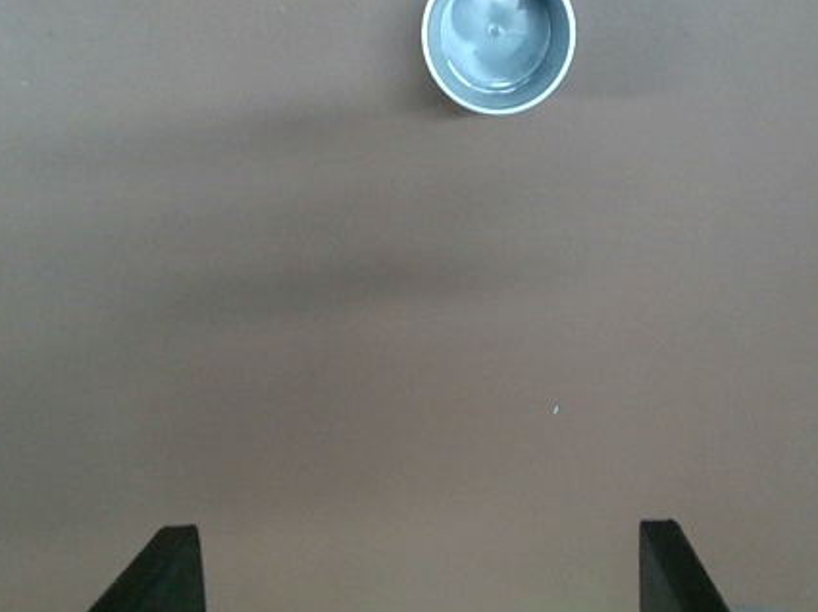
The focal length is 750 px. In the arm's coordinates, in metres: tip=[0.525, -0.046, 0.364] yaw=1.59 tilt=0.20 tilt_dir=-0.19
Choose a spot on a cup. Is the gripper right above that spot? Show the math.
Cup: pixel (499, 18)
Spot straight below the gripper: (473, 183)
Offset right in the picture ≈ 0.019 m
Offset up in the picture ≈ 0.109 m
Picture right, in the arm's axes = (cos(yaw), sin(yaw)) = (cos(1.59), sin(1.59)) = (-0.019, 1.000)
Picture up, in the arm's axes = (-sin(yaw), cos(yaw)) = (-1.000, -0.019)
Move = offset right * picture right + offset up * picture up = 0.019 * (-0.019, 1.000) + 0.109 * (-1.000, -0.019) = (-0.109, 0.017) m
Target = tip + move = (0.525, -0.046) + (-0.109, 0.017) = (0.416, -0.029) m
Distance to move = sqrt((-0.109)^2 + 0.017^2) = 0.110 m
Lined up (within 0.02 m)? 0.110 >= 0.02, so no
